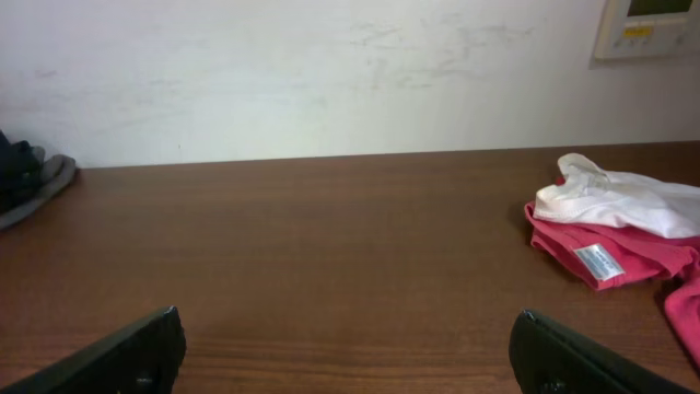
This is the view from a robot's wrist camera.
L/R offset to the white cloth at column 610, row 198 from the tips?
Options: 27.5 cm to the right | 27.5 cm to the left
27.5 cm to the right
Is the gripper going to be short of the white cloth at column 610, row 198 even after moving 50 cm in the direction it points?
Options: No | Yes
No
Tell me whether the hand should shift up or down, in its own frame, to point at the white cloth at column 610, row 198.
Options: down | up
down
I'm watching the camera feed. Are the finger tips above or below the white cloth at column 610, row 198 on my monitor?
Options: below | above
below
